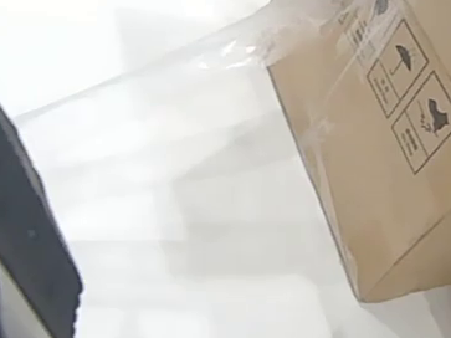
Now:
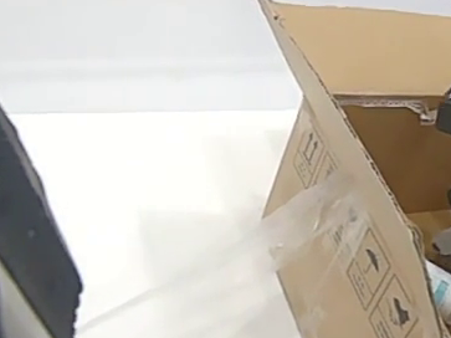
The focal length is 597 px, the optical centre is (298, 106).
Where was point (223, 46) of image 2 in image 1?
out of view
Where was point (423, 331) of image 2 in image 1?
out of view
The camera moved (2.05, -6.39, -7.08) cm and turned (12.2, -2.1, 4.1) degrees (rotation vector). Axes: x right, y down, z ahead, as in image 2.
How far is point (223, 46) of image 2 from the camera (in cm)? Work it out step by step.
Same point in image 1: out of view, so can't triangulate
Depth by eye ≈ 202.3 cm
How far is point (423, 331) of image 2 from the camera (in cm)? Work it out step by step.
Same point in image 1: out of view, so can't triangulate
Depth by eye ≈ 33.4 cm
